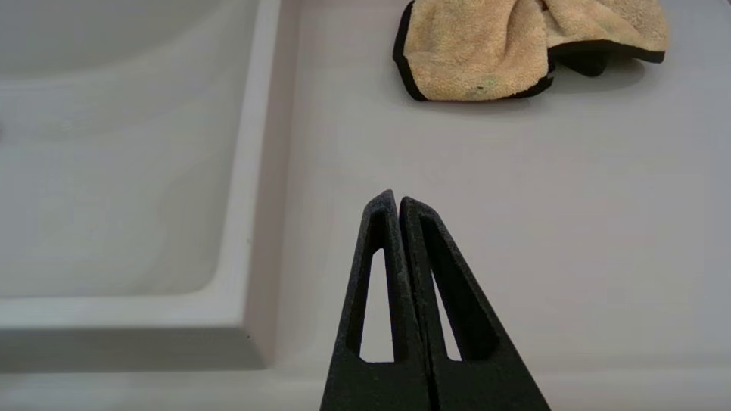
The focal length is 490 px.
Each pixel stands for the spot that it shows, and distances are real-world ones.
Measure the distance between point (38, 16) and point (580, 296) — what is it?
1.543 feet

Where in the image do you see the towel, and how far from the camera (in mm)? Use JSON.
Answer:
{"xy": [524, 28], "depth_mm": 327}

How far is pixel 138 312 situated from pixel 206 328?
3.0cm

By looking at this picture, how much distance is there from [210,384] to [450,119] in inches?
8.60

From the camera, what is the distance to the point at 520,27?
0.329m

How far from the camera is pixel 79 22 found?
1.363 ft

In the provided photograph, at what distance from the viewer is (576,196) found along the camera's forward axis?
0.952 feet

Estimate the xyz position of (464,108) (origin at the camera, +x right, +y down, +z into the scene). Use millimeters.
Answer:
(67, -65, 334)

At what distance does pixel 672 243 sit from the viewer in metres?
0.270

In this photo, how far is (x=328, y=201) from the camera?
0.967 feet

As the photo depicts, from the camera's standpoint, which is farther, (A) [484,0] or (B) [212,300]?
(A) [484,0]

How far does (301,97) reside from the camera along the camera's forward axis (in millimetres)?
348

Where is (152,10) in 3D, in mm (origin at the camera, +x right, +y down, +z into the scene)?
(-176, -160, 407)

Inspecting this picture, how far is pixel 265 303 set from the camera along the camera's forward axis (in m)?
0.233

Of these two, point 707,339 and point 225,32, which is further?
point 225,32

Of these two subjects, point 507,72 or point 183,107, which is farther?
point 183,107

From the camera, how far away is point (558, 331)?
24.3 cm

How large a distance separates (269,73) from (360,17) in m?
0.139
